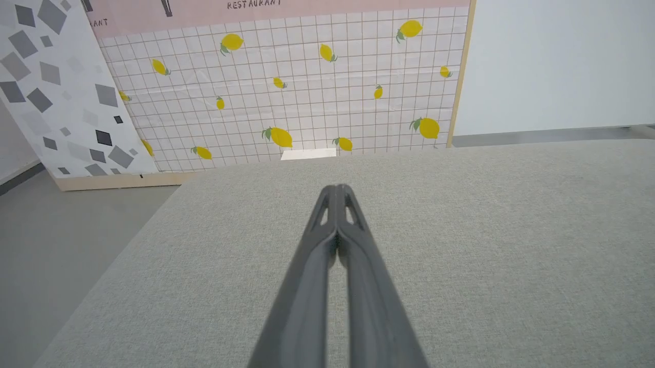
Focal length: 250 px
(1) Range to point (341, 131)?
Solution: It's roughly 100.1cm from the lens.
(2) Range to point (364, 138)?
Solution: It's roughly 101.6cm from the lens.
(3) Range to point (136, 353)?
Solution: It's roughly 22.8cm from the lens.
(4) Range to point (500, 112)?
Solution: It's roughly 112.1cm from the lens.
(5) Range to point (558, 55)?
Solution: It's roughly 98.5cm from the lens.
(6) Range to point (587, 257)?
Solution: It's roughly 25.5cm from the lens.
